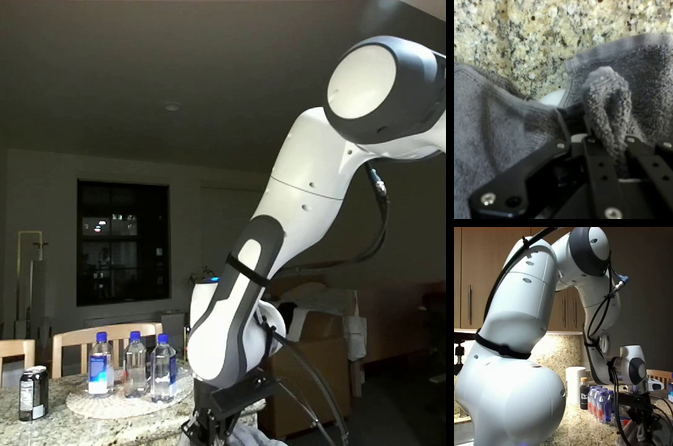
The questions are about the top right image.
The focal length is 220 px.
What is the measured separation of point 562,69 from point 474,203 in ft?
0.708

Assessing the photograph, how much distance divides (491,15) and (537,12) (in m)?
0.051

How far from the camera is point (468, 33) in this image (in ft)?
0.851

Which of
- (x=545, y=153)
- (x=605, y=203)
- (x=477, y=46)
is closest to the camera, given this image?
(x=605, y=203)

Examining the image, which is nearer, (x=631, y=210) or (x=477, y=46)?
(x=631, y=210)

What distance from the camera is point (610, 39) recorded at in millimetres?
257

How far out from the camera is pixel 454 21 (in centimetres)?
25.3

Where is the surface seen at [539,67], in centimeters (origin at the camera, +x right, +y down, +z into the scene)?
(-3.0, -5.2, 27.7)

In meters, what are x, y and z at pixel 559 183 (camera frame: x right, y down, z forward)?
(-0.002, 0.041, 0.123)

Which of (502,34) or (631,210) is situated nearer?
(631,210)

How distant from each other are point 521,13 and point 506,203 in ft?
0.716

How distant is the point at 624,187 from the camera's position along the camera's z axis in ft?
0.307

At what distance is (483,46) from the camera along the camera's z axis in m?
0.267

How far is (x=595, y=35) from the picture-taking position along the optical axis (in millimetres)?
256

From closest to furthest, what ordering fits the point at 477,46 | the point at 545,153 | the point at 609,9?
the point at 545,153
the point at 609,9
the point at 477,46

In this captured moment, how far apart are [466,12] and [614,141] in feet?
0.732

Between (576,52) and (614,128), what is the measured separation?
15.8cm

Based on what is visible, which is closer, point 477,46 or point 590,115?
point 590,115

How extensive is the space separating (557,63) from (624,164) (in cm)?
17.8

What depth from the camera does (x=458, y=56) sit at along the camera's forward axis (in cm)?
27.3

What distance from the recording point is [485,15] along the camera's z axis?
0.249 meters

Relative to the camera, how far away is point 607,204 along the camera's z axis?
7.3 centimetres

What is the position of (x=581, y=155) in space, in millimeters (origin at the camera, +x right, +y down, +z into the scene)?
(9, 22, 106)
